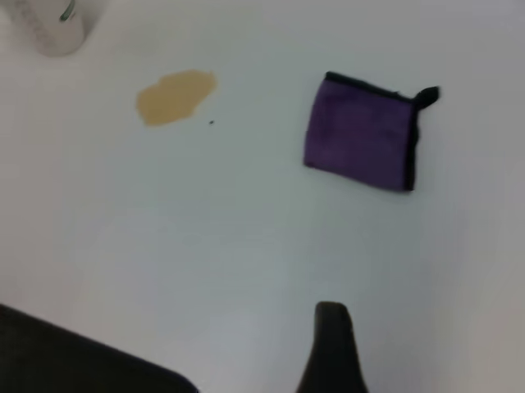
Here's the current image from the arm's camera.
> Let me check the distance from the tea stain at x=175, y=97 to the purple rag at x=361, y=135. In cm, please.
approx 19.9cm
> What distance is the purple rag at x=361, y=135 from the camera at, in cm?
I'd say 50.4cm.
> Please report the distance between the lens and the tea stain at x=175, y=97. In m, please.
Roughly 0.530m.
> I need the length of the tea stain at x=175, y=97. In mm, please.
88mm.
